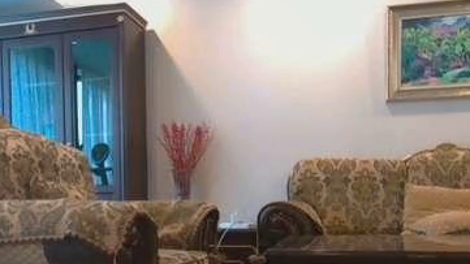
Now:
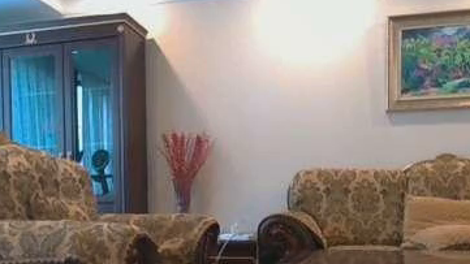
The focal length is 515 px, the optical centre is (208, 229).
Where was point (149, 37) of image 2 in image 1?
[148, 27]
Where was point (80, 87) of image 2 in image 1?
[79, 81]
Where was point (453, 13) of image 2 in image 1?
[453, 3]
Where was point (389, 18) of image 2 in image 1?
[389, 8]
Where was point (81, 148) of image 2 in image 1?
[81, 141]
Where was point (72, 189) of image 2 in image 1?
[71, 174]
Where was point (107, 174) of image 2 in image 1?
[107, 167]
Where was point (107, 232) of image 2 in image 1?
[106, 209]
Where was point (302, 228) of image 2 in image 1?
[302, 216]
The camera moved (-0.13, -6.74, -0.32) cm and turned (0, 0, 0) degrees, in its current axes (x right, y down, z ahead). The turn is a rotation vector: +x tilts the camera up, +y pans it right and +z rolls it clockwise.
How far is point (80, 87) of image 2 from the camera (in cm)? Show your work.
Same point in image 1: (79, 81)
Lens distortion: small
Without the rotation = (79, 81) rotated by (0, 0, 0) degrees = (79, 81)
Disparity in y = 81 − 87 = -6 px, too small to triangulate
Estimated depth ≈ 370.7 cm
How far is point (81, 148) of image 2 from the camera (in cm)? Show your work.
Same point in image 1: (81, 141)
Lens distortion: small
Without the rotation = (81, 141) rotated by (0, 0, 0) degrees = (81, 141)
Disparity in y = 141 − 148 = -7 px, too small to triangulate
Estimated depth ≈ 374.2 cm
